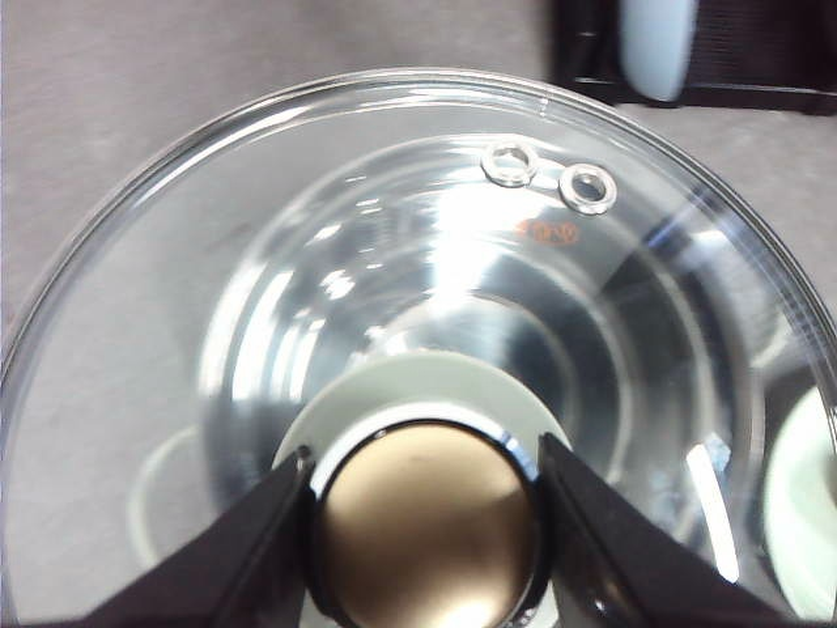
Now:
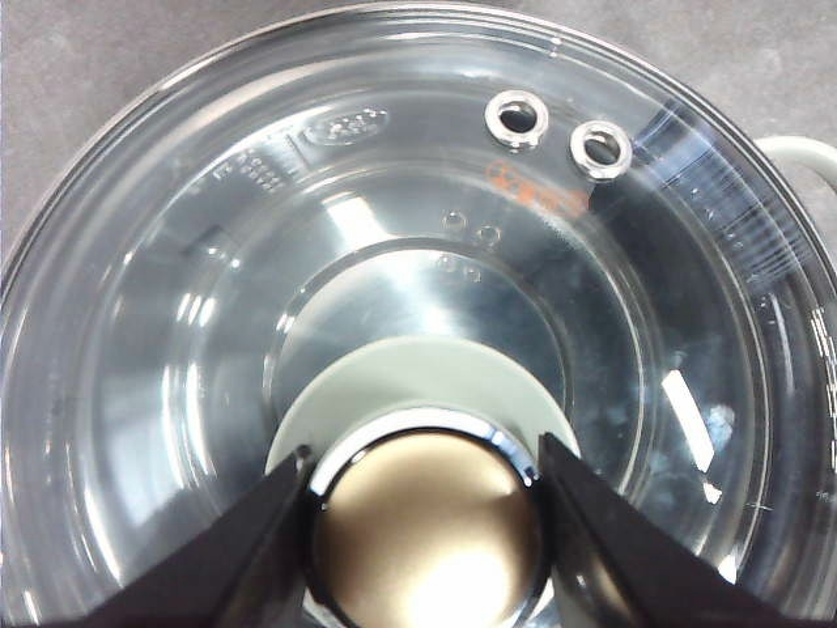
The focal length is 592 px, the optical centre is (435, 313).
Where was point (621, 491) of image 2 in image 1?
[608, 484]
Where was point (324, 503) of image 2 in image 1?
moved
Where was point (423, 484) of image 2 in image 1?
moved
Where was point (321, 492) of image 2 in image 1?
moved
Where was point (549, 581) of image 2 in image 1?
on the gripper
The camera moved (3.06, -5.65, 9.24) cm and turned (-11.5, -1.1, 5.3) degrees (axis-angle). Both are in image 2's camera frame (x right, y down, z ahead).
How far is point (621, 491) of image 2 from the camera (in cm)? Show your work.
Same point in image 1: (608, 484)
Lens distortion: small
With the camera's turn undone = (608, 484) rotated by (11.5, 1.1, -5.3) degrees = (624, 345)
Disparity in y = 345 - 491 = -146 px
Pixels from centre = 345 - 313 = 32 px
Depth = (focal length * move down - pixels from centre * move ahead) / disparity = (592 * (-5.65) - 32 * 9.24) / (-146) = (-3344.8 - 295.68) / (-146) = -3640.48 / (-146) = 24.9 cm
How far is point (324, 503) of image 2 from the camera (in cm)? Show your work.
Same point in image 1: it moved, so can't triangulate
Depth by eye ≈ 10.6 cm
